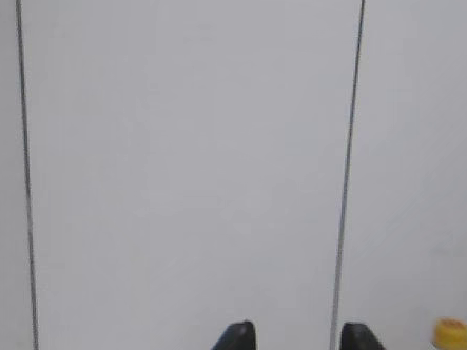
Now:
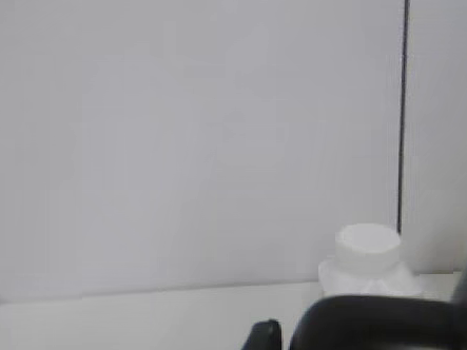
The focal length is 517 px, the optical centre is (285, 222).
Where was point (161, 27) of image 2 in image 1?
[196, 232]
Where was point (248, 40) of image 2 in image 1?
[247, 246]
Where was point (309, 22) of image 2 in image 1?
[285, 241]
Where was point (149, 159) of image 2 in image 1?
[171, 307]
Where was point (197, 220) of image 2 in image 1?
out of view
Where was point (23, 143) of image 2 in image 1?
[93, 287]
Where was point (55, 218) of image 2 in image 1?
[100, 337]
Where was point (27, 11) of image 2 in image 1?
[117, 212]
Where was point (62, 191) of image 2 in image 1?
[110, 320]
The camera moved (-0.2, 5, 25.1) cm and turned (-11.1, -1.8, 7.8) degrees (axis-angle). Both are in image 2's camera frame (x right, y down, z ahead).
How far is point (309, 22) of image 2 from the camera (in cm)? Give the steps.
Match in image 1: (285, 241)
Lens distortion: small
Without the rotation = (285, 241) rotated by (11.1, 1.8, -7.8) degrees = (297, 139)
Disparity in y = 139 - 22 = 117 px
Pixels from centre = 139 - 222 = -83 px
Depth = (focal length * move down - pixels from centre * move ahead) / disparity = (517 * 5 - (-83) * 25.1) / 117 = (2585 - (-2083.3)) / 117 = 4668.3 / 117 = 39.9 cm
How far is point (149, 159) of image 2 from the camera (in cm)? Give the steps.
Match in image 1: (171, 307)
Lens distortion: small
Without the rotation = (171, 307) rotated by (11.1, 1.8, -7.8) degrees = (195, 219)
Disparity in y = 219 - 159 = 60 px
Pixels from centre = 219 - 222 = -3 px
Depth = (focal length * move down - pixels from centre * move ahead) / disparity = (517 * 5 - (-3) * 25.1) / 60 = (2585 - (-75.3)) / 60 = 2660.3 / 60 = 44.3 cm
